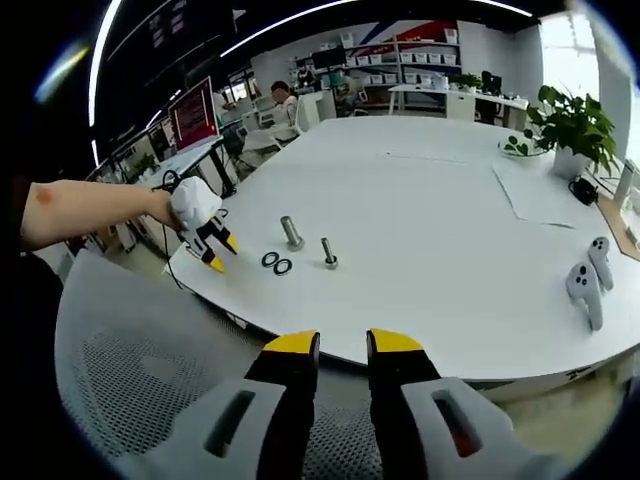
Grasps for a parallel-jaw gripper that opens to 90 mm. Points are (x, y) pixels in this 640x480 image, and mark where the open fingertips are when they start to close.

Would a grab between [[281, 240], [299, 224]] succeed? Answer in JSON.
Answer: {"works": true}

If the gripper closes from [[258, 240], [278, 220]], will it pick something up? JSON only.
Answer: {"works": false, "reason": "misses"}

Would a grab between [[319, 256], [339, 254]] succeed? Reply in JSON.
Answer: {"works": true}

